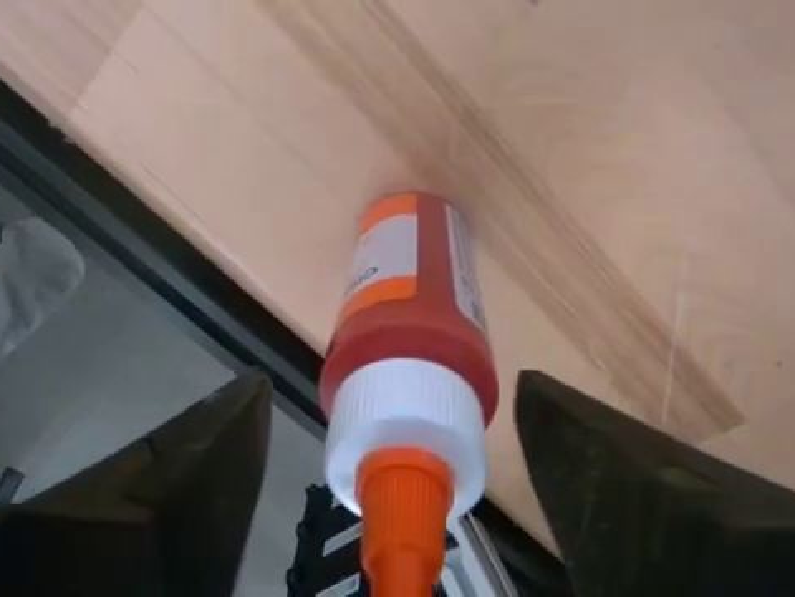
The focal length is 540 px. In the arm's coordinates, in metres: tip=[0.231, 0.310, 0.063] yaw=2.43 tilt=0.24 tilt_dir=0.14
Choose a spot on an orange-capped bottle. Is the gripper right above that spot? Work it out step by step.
Orange-capped bottle: at (406, 339)
Spot straight below the gripper: (420, 247)
Gap right in the image ≈ 0.000 m
Gap up in the image ≈ 0.021 m, ignoring height (the point only appears below the landing spot because of the viewpoint)
Image right, in the arm's axes = (cos(yaw), sin(yaw)) = (cos(2.43), sin(2.43)) = (-0.757, 0.653)
Image up, in the arm's axes = (-sin(yaw), cos(yaw)) = (-0.653, -0.757)
Move = gap right × image right + gap up × image up = 0.000 × (-0.757, 0.653) + 0.021 × (-0.653, -0.757) = (-0.014, -0.016) m
Target = tip + move = (0.231, 0.310) + (-0.014, -0.016) = (0.217, 0.294) m
Distance to move = √((-0.014)² + (-0.016)²) = 0.021 m
Lined up (within 0.02 m)? 0.021 ≥ 0.02, so no
